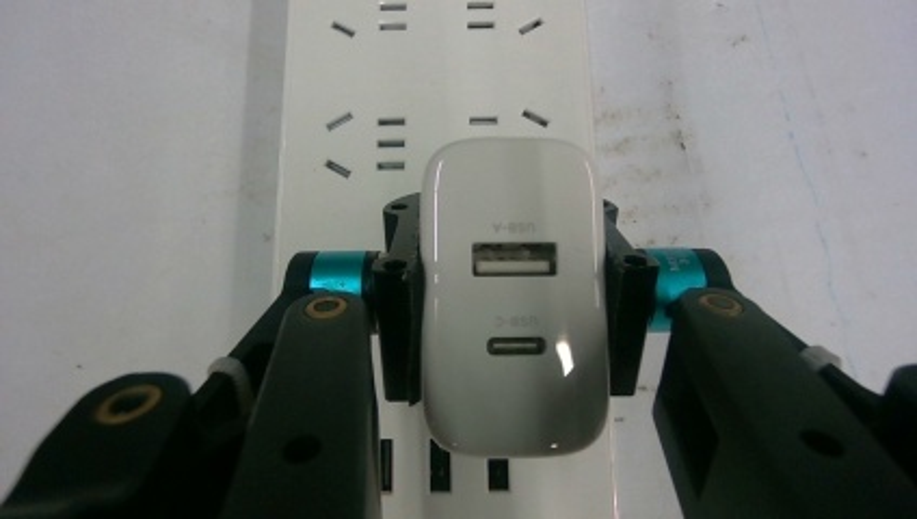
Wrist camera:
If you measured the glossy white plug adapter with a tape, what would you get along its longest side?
Approximately 59 millimetres.
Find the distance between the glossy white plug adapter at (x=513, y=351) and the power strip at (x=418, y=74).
Best guess: 85 millimetres.
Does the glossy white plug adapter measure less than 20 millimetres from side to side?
No
